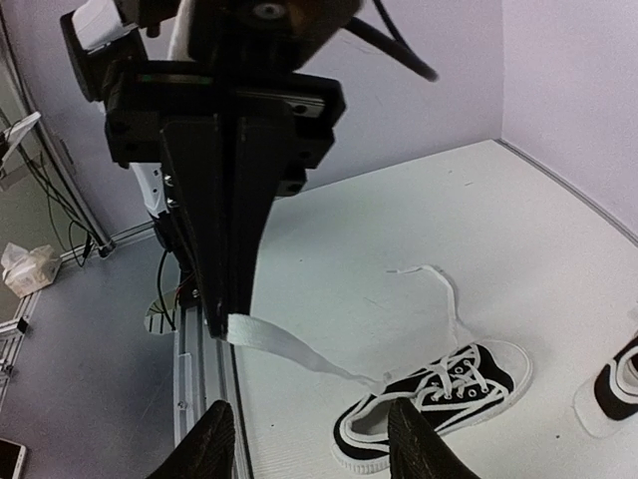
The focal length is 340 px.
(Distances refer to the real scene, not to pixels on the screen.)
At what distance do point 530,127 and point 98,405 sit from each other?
1060 mm

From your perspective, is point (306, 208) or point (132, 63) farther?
point (306, 208)

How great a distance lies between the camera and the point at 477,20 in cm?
63.7

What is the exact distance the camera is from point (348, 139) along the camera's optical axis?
744 millimetres

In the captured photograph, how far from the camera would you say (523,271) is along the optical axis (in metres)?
0.461

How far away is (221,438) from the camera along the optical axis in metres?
0.080

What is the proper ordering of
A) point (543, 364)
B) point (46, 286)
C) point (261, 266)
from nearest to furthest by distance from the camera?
point (543, 364), point (261, 266), point (46, 286)

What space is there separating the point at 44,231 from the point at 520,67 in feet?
4.112

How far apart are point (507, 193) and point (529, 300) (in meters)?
0.279

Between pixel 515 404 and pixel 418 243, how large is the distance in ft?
1.011

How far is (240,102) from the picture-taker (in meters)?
0.121

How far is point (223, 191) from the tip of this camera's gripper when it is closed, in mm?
79

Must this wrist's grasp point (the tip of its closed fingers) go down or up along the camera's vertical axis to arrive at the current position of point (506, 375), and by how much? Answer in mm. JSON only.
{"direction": "down", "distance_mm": 95}

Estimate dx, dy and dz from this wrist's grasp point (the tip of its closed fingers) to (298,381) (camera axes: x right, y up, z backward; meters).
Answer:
(-0.019, -0.128, -0.318)

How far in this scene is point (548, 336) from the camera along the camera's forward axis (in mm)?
369

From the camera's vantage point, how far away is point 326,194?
2.403 feet

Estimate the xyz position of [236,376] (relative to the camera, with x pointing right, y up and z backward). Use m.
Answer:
(-0.102, -0.185, -0.436)

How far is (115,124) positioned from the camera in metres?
0.108

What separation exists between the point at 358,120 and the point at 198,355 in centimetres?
56.9

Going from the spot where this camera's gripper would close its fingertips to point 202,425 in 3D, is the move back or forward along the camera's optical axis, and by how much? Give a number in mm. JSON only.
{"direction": "back", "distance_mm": 18}

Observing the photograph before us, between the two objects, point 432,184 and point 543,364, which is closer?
point 543,364

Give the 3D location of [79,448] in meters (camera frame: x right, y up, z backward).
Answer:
(-0.336, -0.300, -0.354)

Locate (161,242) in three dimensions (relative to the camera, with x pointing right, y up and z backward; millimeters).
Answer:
(-246, -4, -528)

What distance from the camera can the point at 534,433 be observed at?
28.4cm

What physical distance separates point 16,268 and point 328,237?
76.3cm

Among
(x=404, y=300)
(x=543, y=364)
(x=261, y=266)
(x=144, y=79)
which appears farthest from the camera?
(x=261, y=266)
